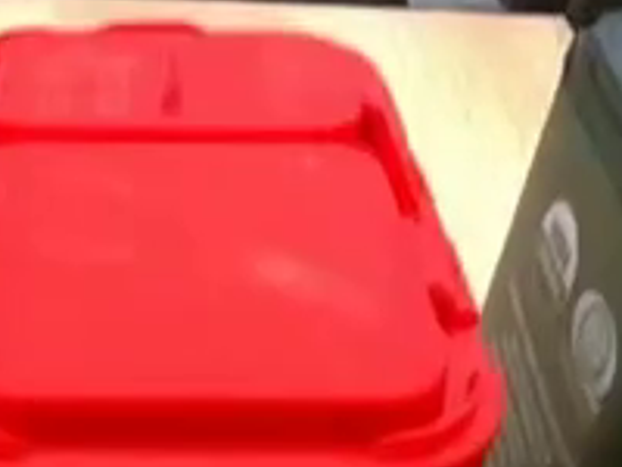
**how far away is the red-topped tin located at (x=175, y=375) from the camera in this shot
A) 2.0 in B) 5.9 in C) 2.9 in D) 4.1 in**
C

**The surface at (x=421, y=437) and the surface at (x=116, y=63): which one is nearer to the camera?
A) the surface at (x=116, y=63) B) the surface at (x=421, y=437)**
B

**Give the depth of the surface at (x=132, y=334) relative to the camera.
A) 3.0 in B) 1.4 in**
A

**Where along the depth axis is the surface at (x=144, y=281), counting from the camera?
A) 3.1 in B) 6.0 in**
A

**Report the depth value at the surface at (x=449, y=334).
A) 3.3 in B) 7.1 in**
A

